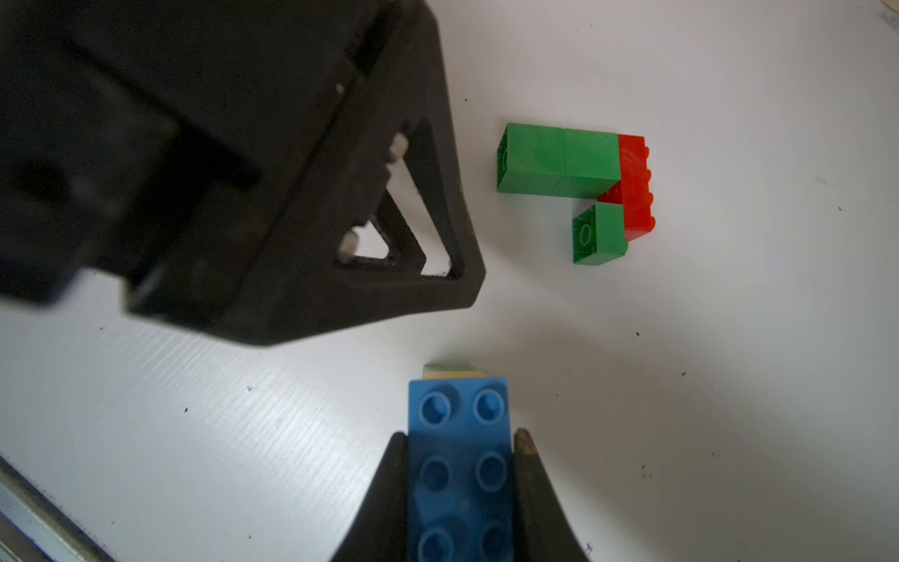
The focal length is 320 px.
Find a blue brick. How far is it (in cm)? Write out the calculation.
Pixel: (460, 436)
Opposite edges: (408, 469), (512, 469)
Apparent span = 512 - 408 = 104 px
Physical span: about 2.7 cm
Depth = focal length * physical span / apparent span = 320 * 2.7 / 104 = 8.3 cm
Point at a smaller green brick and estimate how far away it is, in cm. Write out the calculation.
Pixel: (597, 229)
Opposite edges: (573, 235), (624, 232)
Apparent span = sqrt((624 - 573)^2 + (235 - 232)^2) = 51 px
Physical span: about 3.3 cm
Depth = focal length * physical span / apparent span = 320 * 3.3 / 51 = 20.7 cm
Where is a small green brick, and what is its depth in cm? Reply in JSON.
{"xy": [532, 147], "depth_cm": 20.9}
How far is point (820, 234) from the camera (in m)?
0.27
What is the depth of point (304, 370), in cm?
19.5
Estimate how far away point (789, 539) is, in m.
0.21
